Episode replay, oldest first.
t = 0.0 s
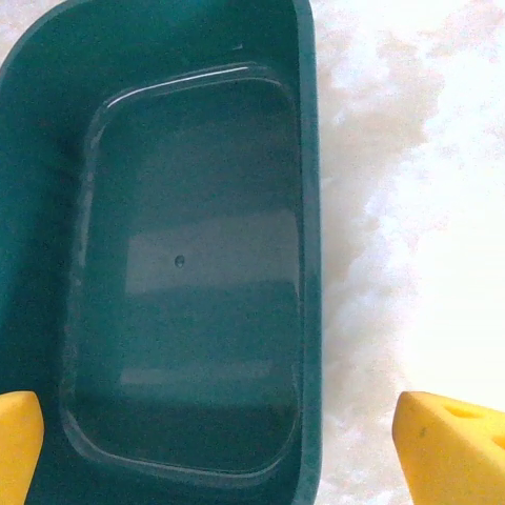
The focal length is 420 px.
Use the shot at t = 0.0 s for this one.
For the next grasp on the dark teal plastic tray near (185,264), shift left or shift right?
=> left
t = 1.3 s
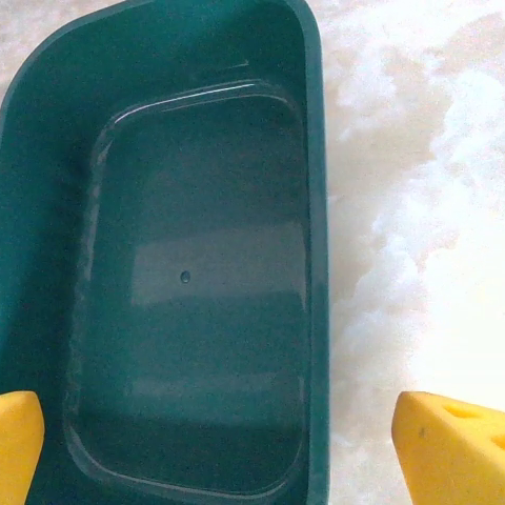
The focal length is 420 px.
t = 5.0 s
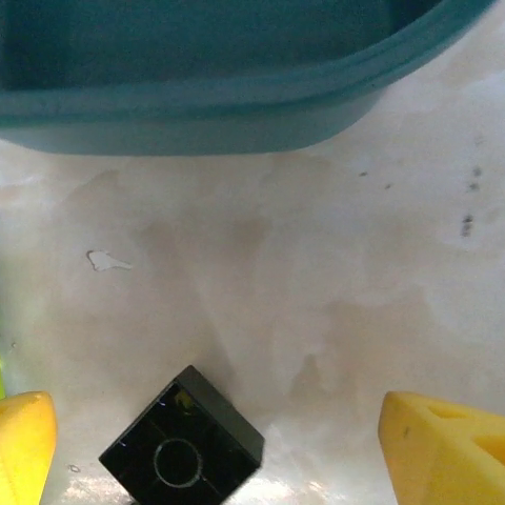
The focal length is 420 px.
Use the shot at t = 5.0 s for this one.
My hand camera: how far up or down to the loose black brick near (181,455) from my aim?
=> down 24 mm
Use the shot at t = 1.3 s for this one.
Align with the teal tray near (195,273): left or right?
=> left
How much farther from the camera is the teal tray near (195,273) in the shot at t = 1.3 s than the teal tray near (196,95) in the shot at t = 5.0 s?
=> 150 mm
